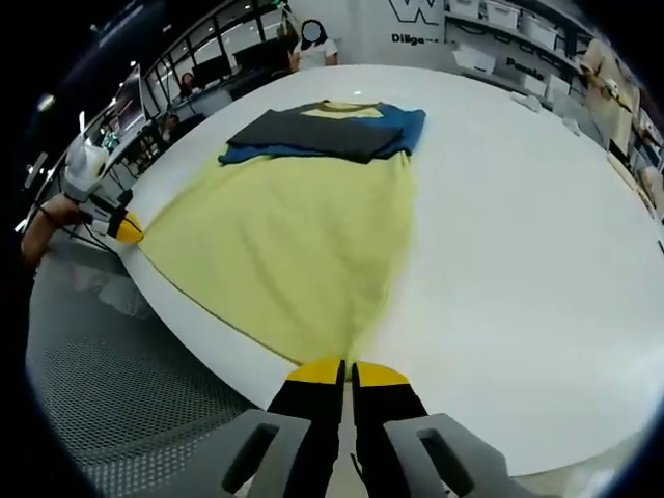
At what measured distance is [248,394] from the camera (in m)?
0.12

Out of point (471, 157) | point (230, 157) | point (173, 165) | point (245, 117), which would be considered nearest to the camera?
point (471, 157)

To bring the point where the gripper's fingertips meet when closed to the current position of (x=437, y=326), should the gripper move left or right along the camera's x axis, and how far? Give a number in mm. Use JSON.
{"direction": "right", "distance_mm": 50}

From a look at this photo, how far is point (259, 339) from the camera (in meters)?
0.14

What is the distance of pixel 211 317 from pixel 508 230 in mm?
276

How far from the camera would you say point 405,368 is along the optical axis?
120 mm

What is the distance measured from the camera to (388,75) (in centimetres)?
54.4

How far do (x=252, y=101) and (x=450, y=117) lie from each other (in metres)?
0.60

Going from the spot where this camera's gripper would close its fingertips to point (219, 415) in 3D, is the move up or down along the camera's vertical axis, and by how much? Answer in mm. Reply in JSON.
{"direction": "down", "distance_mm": 56}

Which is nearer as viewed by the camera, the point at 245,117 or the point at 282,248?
the point at 282,248

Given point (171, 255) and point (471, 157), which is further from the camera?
point (471, 157)

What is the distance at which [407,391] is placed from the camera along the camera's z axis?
74 mm

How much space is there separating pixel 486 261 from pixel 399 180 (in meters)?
0.12

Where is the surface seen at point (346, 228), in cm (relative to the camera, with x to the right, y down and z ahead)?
(0.2, -2.6, 18.0)

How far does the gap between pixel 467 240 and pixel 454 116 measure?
1.012 ft

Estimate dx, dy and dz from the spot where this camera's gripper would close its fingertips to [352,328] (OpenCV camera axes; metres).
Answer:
(-0.006, -0.012, 0.008)

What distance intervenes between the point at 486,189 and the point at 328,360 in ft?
0.74

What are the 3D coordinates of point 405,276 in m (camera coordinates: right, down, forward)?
(0.044, 0.012, 0.154)

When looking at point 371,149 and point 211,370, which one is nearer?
point 211,370

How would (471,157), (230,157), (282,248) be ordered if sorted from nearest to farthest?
(282,248), (471,157), (230,157)

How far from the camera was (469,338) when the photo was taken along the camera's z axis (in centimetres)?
12.3

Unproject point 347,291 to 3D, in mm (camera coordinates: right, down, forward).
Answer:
(2, 21, 151)

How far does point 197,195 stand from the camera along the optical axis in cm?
25.1

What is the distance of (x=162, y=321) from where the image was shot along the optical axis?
0.16 meters

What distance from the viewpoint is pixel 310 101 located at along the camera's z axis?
406mm

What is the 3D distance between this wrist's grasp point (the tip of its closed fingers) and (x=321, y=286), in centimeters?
5.4
